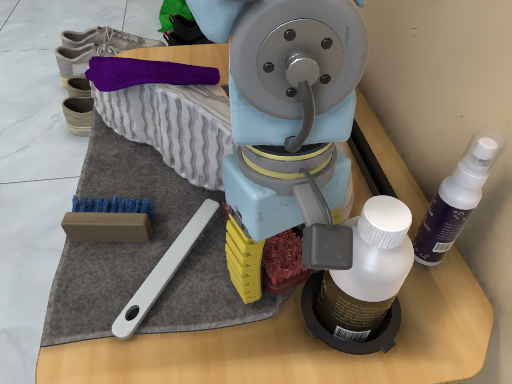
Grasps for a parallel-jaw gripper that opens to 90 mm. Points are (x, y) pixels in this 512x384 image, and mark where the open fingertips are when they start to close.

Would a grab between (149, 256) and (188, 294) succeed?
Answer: Yes

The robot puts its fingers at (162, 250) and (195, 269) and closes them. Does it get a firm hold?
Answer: Yes

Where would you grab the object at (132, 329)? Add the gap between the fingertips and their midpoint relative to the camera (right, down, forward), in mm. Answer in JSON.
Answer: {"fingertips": [[155, 259], [190, 277]], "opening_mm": 41, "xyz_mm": [-80, 73, 377]}

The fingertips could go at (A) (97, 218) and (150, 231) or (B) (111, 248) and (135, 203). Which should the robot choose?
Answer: B

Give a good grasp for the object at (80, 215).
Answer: [[109, 197], [117, 257]]

